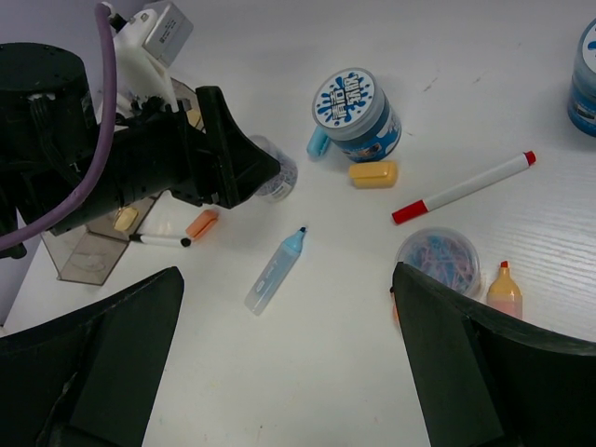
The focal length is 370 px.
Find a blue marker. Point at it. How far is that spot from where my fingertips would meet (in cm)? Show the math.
Where the fingertips would meet: pixel (286, 273), depth ≈ 14.9 cm
Blue marker: pixel (289, 251), depth ≈ 37.7 cm
Forward = object depth - fingertip depth = 37.7 - 14.9 = 22.8 cm
Right of the fingertips ≈ -0.6 cm
Down from the fingertips ≈ 0.7 cm
Total distance = sqrt(forward^2 + right^2 + down^2) = sqrt(22.8^2 + (-0.6)^2 + 0.7^2) = 22.8 cm
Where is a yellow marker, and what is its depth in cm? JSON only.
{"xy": [504, 297], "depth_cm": 27.1}
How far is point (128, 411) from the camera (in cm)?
10.2
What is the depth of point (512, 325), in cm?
8.3
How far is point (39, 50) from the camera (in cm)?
21.1
